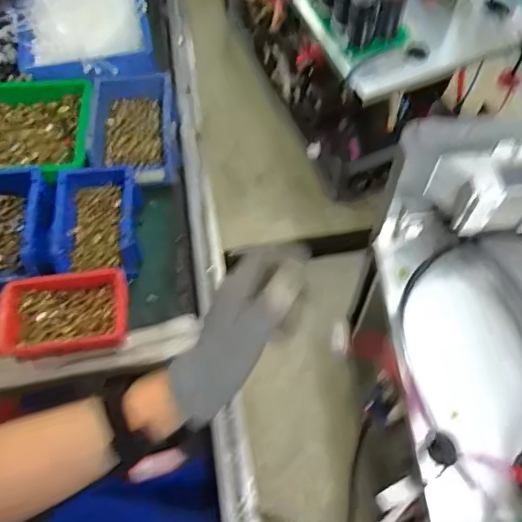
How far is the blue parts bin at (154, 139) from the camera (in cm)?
76.0
